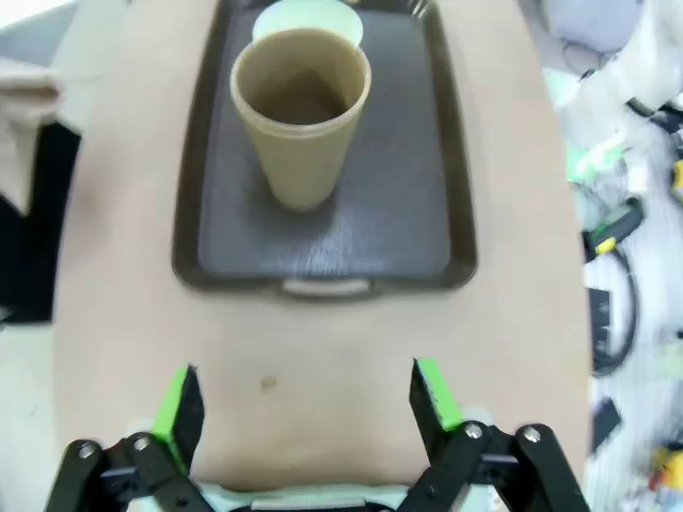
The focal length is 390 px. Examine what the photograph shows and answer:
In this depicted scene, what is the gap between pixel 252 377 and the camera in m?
0.344

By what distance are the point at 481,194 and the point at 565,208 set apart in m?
0.115

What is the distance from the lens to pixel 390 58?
1.385ft

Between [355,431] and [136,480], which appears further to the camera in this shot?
[355,431]

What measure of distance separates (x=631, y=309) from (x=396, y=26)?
59.8 cm

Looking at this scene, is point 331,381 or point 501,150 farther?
point 501,150

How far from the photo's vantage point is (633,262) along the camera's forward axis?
0.557 meters

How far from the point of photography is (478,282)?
0.378m

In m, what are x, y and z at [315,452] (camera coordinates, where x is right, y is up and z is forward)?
(-0.017, -0.176, 0.332)

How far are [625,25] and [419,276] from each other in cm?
217.7

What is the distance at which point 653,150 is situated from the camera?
0.618m

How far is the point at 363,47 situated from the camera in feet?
1.387

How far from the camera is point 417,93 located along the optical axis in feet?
1.359

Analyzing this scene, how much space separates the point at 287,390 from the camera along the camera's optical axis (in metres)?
0.344

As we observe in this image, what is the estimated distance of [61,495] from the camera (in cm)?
6.4

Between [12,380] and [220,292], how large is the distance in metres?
1.333

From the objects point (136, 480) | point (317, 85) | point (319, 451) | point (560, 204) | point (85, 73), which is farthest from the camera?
point (85, 73)

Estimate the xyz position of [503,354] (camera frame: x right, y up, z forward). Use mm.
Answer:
(174, -92, 364)

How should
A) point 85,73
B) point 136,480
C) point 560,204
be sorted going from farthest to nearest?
point 85,73, point 560,204, point 136,480

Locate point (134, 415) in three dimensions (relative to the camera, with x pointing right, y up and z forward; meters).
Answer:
(-0.194, -0.148, 0.326)

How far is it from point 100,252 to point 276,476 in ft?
0.942

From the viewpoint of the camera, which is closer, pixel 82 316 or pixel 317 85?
pixel 317 85

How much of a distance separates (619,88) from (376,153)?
42.7cm
